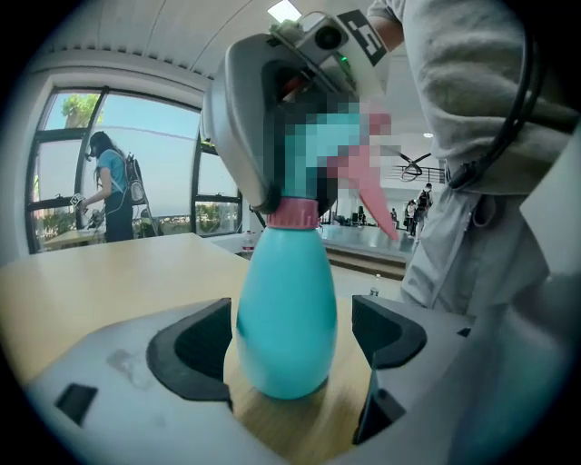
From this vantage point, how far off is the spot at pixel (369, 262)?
2.55 metres.

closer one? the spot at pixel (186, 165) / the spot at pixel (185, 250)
The spot at pixel (185, 250).

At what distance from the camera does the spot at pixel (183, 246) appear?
0.45 metres.

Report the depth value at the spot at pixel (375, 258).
2.54 metres.

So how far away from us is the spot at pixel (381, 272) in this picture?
2.12 metres.

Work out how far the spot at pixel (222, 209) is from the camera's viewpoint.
2.39 metres.

